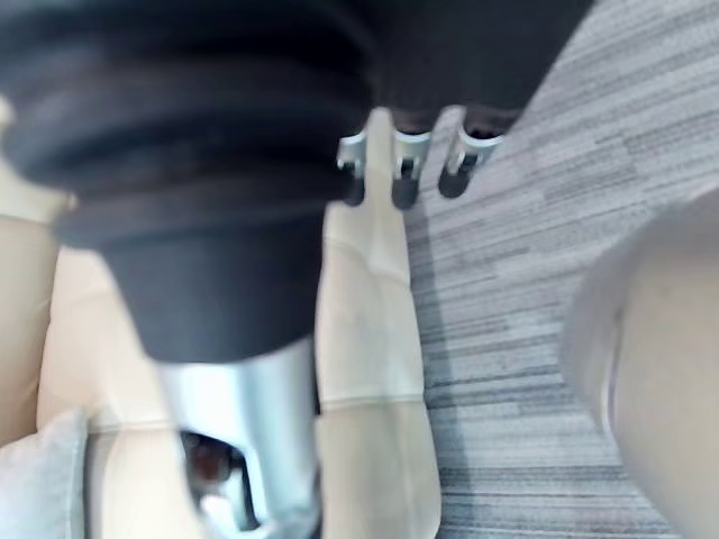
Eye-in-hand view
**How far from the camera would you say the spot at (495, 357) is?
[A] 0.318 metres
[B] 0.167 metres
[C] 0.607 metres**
C

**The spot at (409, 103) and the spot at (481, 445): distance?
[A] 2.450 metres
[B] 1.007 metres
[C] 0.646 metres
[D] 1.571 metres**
C

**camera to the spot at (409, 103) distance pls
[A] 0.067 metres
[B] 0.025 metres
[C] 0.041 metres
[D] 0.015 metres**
A

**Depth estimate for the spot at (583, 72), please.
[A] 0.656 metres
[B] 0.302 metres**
A

